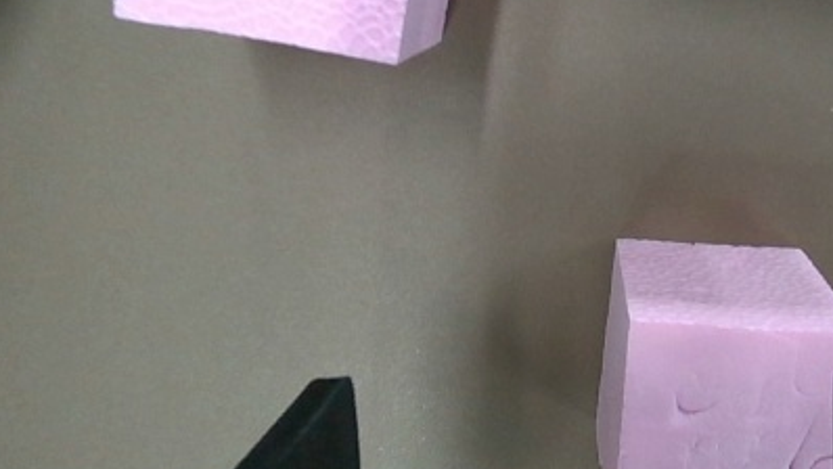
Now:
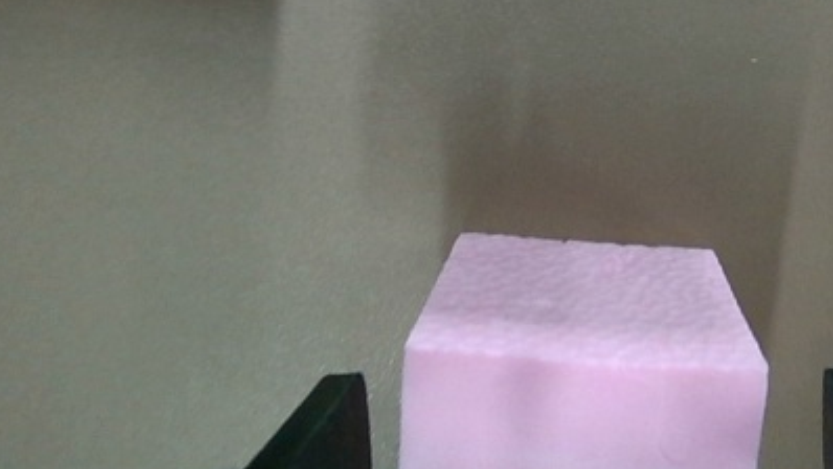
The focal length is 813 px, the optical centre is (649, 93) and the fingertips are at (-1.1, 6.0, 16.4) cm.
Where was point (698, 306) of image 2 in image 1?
[805, 290]
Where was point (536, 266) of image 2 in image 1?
[683, 263]
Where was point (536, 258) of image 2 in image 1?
[680, 257]
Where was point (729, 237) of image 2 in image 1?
[811, 239]
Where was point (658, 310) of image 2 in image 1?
[779, 293]
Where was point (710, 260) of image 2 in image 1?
[801, 257]
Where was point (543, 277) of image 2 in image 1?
[691, 271]
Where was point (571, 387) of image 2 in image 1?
[737, 345]
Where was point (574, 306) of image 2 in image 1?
[723, 291]
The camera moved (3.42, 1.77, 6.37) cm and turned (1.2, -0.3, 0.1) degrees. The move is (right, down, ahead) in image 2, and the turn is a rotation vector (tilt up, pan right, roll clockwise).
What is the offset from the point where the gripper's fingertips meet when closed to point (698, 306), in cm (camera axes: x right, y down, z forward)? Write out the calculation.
In image 1: (805, 290)
Lens distortion: small
With the camera's turn undone = (805, 290) rotated by (-1.2, 0.3, -0.1) degrees = (811, 308)
Parallax in x = 811 − 698 = 113 px
Pixels from centre = 811 − 649 = 162 px
Depth = (focal length × move right − pixels from centre × move ahead) / parallax = (813 × 3.42 − 162 × 6.37) / 113 = (2780.46 − 1031.94) / 113 = 1748.52 / 113 = 15.5 cm
Right of the camera = (x − centre x) × depth / focal length = (698 − 649) × 15.5 / 813 = 0.9 cm
Down from the camera = (y − centre y) × depth / focal length = (306 − 93) × 15.5 / 813 = 4.1 cm
Offset = (right, down, depth) − fingertips = (0.9, 4.1, 15.5) − (-1.1, 6.0, 16.4) = (2.0, -1.9, -0.9) cm
Between the fingers? no
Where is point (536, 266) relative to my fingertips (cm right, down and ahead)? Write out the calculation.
In image 1: (683, 263)
Lens distortion: small
With the camera's turn undone = (683, 263) rotated by (-1.2, 0.3, -0.1) degrees = (688, 281)
Parallax in x = 688 − 536 = 152 px
Pixels from centre = 688 − 649 = 39 px
Depth = (focal length × move right − pixels from centre × move ahead) / parallax = (813 × 3.42 − 39 × 6.37) / 152 = (2780.46 − 248.43) / 152 = 2532.03 / 152 = 16.7 cm
Right of the camera = (x − centre x) × depth / focal length = (536 − 649) × 16.7 / 813 = -2.3 cm
Down from the camera = (y − centre y) × depth / focal length = (266 − 93) × 16.7 / 813 = 3.6 cm
Offset = (right, down, depth) − fingertips = (-2.3, 3.6, 16.7) − (-1.1, 6.0, 16.4) = (-1.2, -2.4, 0.3) cm
Between the fingers? no
